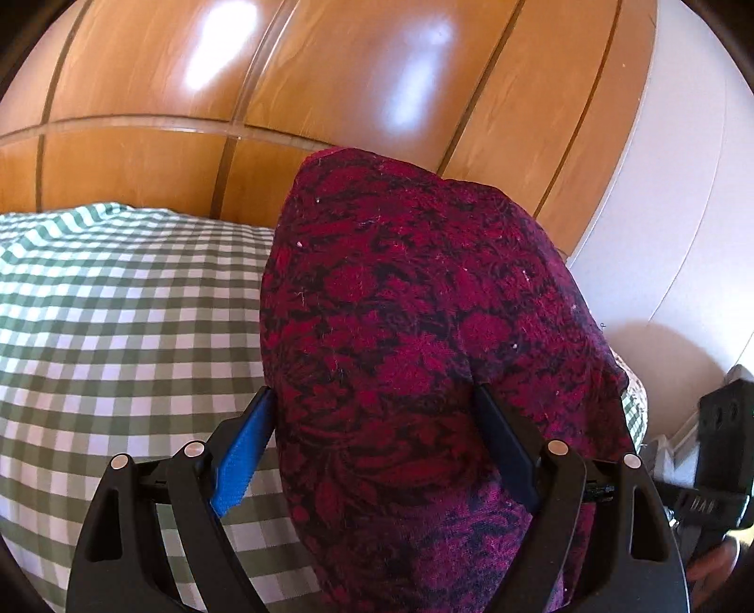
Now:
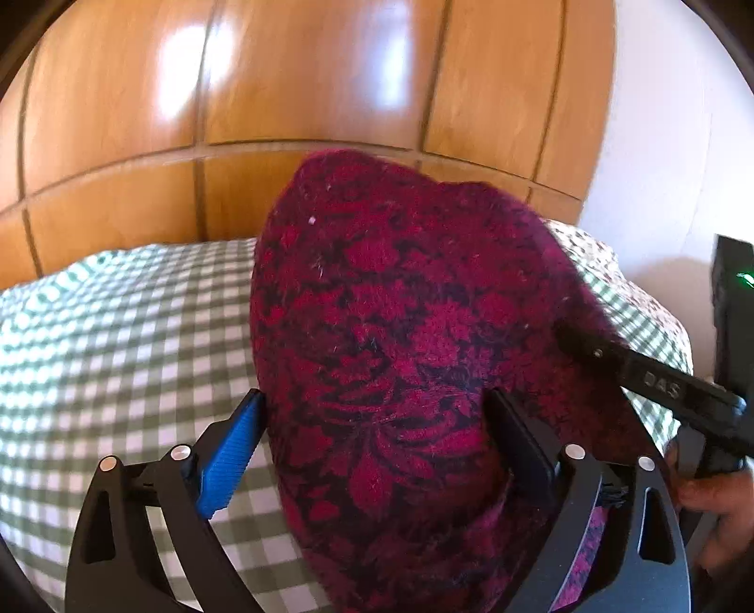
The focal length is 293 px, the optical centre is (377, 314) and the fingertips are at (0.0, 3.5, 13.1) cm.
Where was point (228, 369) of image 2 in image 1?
[248, 351]
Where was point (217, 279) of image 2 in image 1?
[236, 260]
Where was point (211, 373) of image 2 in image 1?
[231, 351]
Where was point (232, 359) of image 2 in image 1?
[252, 341]
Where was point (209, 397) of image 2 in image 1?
[229, 374]
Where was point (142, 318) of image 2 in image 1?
[155, 280]
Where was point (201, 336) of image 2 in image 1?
[220, 312]
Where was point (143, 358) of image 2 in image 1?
[154, 321]
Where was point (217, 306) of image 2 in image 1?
[236, 286]
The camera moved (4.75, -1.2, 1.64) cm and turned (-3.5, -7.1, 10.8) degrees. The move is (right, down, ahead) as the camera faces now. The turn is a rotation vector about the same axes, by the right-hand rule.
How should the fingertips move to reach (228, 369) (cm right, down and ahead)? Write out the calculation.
Same point in image 1: (248, 351)
Lens distortion: too large to triangulate
Depth ≈ 19.6 cm
Right of the camera ≈ -11.2 cm
Down from the camera ≈ 4.1 cm
From the fingertips = (right, down, depth) - fingertips = (-11.2, 4.1, 19.6) - (0.0, 3.5, 13.1) = (-11.2, 0.6, 6.5) cm
Between the fingers? no
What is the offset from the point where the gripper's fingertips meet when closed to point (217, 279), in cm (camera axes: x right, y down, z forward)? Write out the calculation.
Same point in image 1: (236, 260)
Lens distortion: too large to triangulate
Depth ≈ 28.6 cm
Right of the camera ≈ -17.6 cm
Down from the camera ≈ -3.8 cm
From the fingertips = (right, down, depth) - fingertips = (-17.6, -3.8, 28.6) - (0.0, 3.5, 13.1) = (-17.6, -7.3, 15.5) cm
Between the fingers? no
